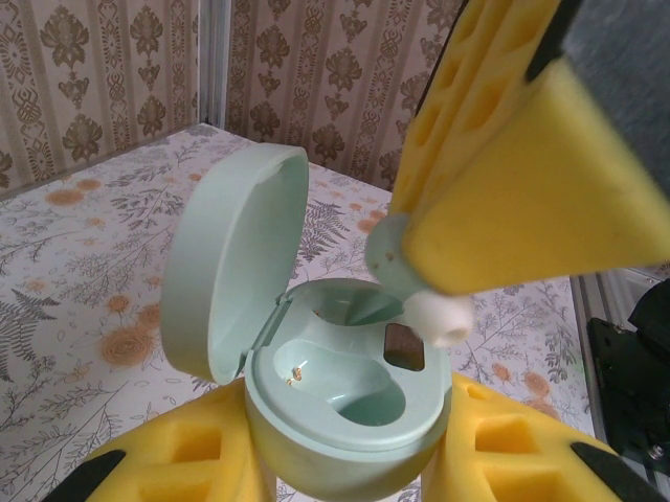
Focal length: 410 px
Q: Need depth of the surface at (529, 274) from the camera. In centimeters, please.
A: 6.4 centimeters.
Q: Camera distance of the surface at (372, 127)? In centimeters, please.
A: 74.2 centimeters.
Q: how far is it the surface at (171, 222) to the surface at (264, 352)
In centimeters, please.
A: 49.3 centimeters.
Q: From where this photo was taken, how far away is the surface at (264, 352)? In centimeters, please.
A: 7.6 centimeters.
Q: The surface at (402, 217) closer than the surface at (9, 287)?
A: Yes.
Q: How far apart, point to point, are the surface at (529, 274) and the surface at (372, 127)? In centimeters, please.
A: 71.7 centimeters.
Q: how far apart the surface at (9, 287) and the surface at (119, 158)
In centimeters, please.
A: 29.1 centimeters.
